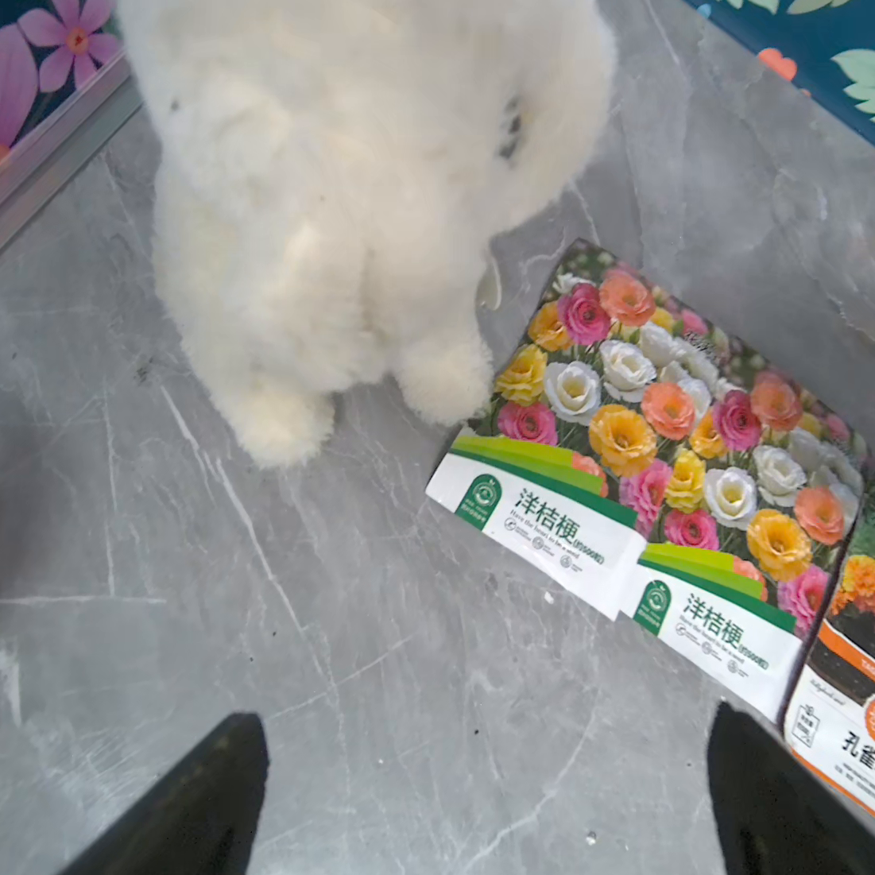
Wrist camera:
[request] Determine whether the white fluffy plush toy is positioned to the right of the gripper in the frame. Yes or no?
[reply] no
[request] on the wrist cam picture how far up or down is the white fluffy plush toy from where the fingers aim
Answer in a sentence.
[reply] Measured in the wrist cam image, the white fluffy plush toy's vertical distance from the end effector's aim line is 95 mm up.
[request] How far ahead of your fingertips is the white fluffy plush toy, counting only the way the gripper faces? Answer in a sentence.
[reply] To be level with the white fluffy plush toy, the gripper must still advance 49 mm.
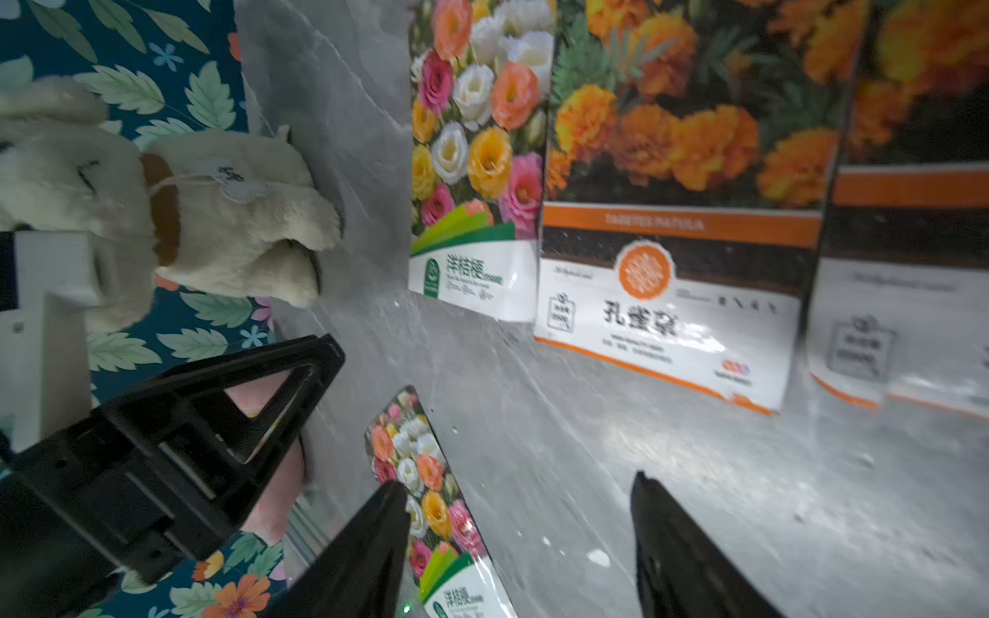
[request] Determine whether the marigold packet at column 698, row 104 is positioned to the right of the gripper in the frame. Yes or no?
[reply] yes
[request] on the wrist cam picture how far up or down is the marigold packet at column 698, row 104 from where the fingers aim
Answer in a sentence.
[reply] Measured in the wrist cam image, the marigold packet at column 698, row 104's vertical distance from the end effector's aim line is 92 mm up.
[request] How far ahead of your fingertips is the marigold packet at column 698, row 104, counting only the way the gripper faces? Answer in a sentence.
[reply] To be level with the marigold packet at column 698, row 104, the gripper must still advance 90 mm.
